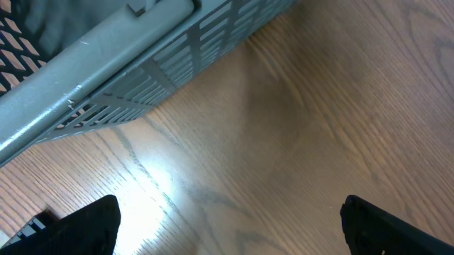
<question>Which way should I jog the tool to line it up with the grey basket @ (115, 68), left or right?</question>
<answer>Left</answer>
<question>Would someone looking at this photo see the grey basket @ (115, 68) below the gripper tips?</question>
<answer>No</answer>
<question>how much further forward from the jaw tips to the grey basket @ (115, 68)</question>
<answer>1.2 cm</answer>
